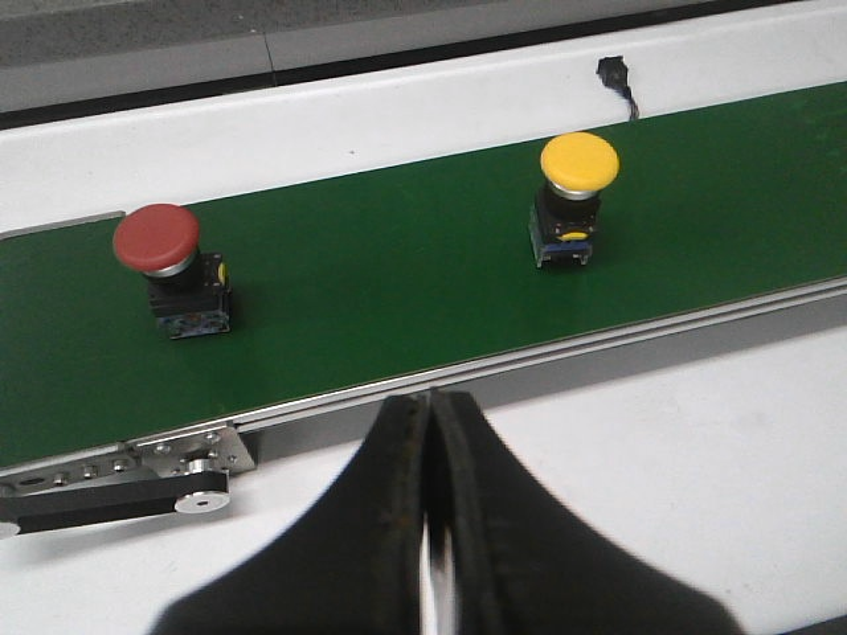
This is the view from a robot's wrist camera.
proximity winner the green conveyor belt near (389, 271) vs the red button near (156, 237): red button
